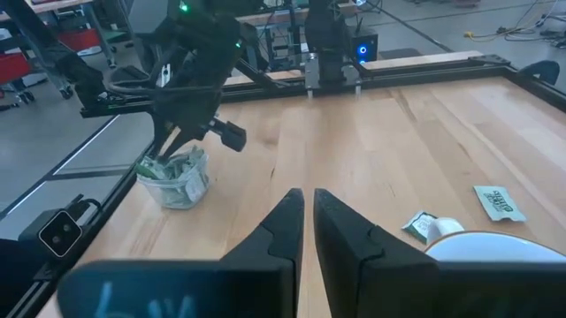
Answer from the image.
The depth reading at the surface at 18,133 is 284.3 centimetres.
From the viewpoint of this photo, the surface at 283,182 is 41.9 centimetres away.
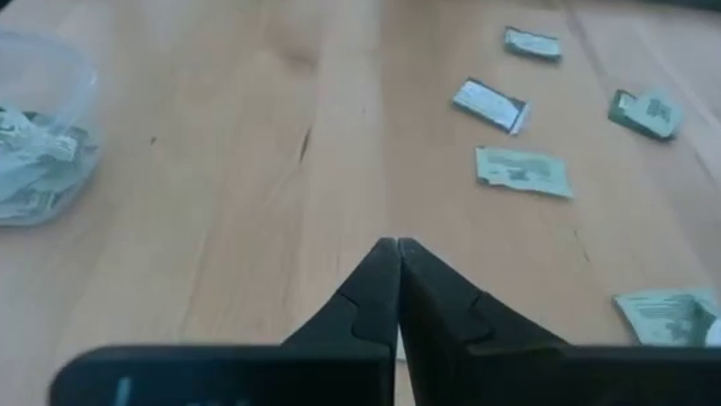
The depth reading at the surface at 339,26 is 35.3 centimetres.
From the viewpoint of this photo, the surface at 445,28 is 37.6 centimetres away.
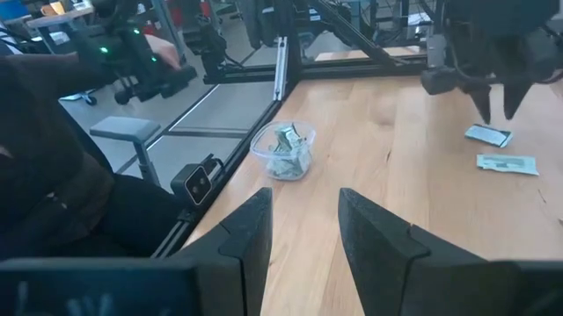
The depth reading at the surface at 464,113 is 46.7 centimetres.
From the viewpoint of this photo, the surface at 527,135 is 39.5 centimetres away.
